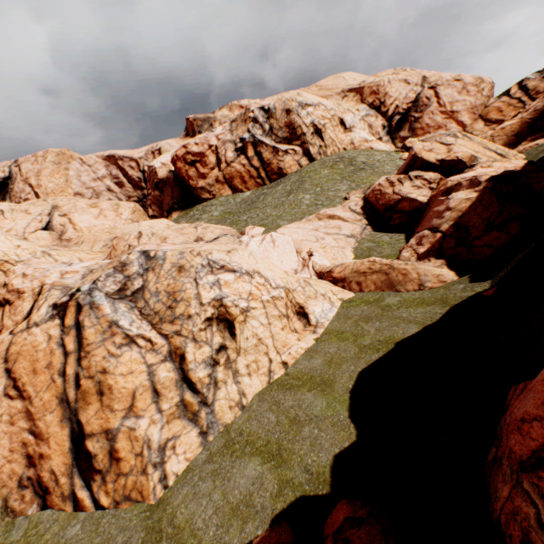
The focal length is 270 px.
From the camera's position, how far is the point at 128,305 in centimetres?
1177

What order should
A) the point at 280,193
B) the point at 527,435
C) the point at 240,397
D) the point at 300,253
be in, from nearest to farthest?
the point at 527,435
the point at 240,397
the point at 300,253
the point at 280,193

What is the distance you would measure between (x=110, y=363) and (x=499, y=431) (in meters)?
12.0

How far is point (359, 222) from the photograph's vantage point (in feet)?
83.4

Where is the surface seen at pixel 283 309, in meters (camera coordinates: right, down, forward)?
(0.55, 1.82, 13.06)

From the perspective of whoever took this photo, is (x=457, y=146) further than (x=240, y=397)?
Yes

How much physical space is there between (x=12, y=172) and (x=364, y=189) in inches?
3601

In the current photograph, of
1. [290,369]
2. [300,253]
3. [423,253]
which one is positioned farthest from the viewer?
[300,253]

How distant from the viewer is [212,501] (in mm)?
8117

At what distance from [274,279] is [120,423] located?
8519 millimetres

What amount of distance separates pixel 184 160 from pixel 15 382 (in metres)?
47.9

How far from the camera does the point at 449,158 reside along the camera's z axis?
23.5 m

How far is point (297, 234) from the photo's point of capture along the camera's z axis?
942 inches

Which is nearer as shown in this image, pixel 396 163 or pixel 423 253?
pixel 423 253

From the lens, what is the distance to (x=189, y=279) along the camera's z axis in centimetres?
1180

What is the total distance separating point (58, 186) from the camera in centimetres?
6831

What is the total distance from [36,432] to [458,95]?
81.1m

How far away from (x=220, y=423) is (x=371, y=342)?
7.12m

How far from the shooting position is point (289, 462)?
27.5 feet

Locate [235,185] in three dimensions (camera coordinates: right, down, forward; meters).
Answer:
(-6.63, -15.84, 49.94)

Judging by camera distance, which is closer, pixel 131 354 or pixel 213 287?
pixel 131 354

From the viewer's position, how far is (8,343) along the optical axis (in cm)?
1136

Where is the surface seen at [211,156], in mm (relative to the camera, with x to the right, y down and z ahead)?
(-11214, -21251, 50188)
